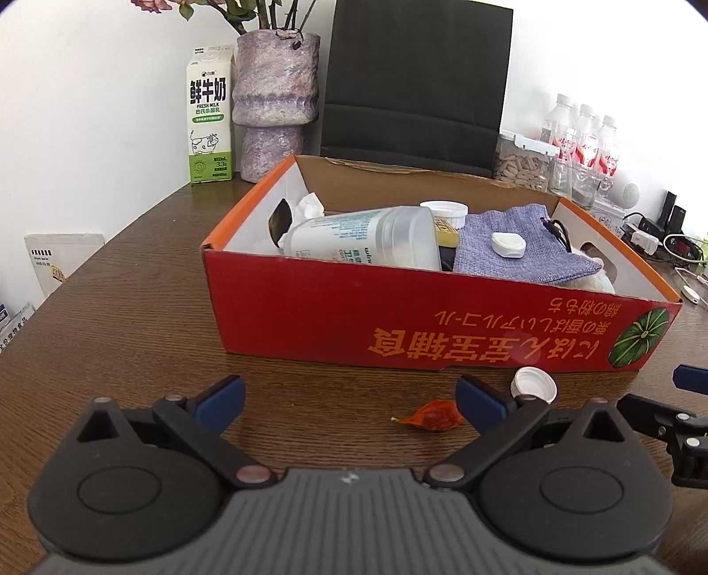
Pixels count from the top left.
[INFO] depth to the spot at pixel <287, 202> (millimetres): 286
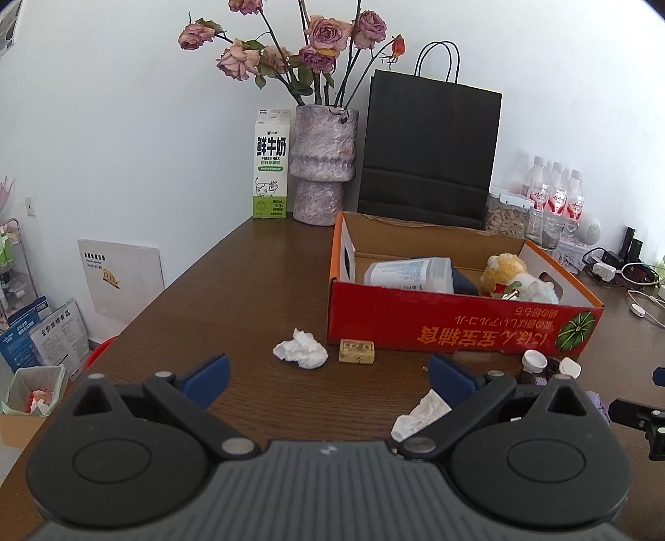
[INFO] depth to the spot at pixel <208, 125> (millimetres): 663
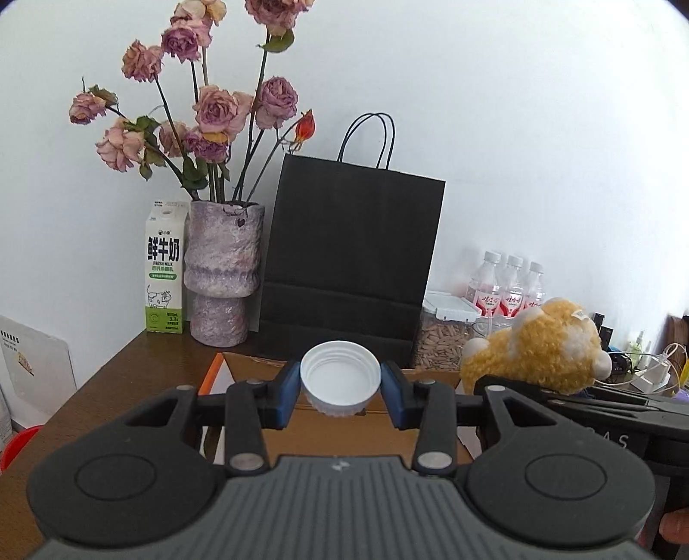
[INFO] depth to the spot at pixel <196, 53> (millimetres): 289
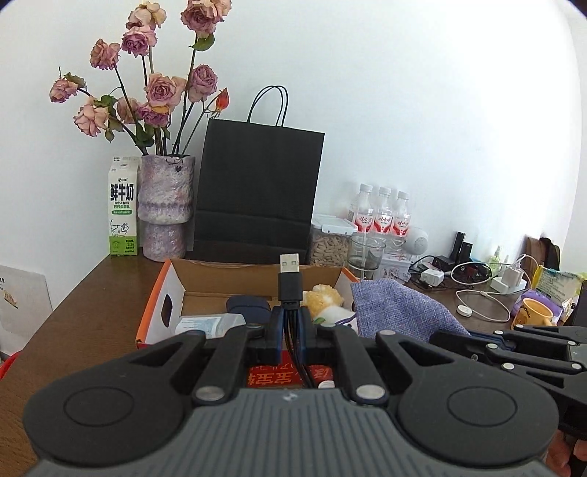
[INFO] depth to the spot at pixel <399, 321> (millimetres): 191
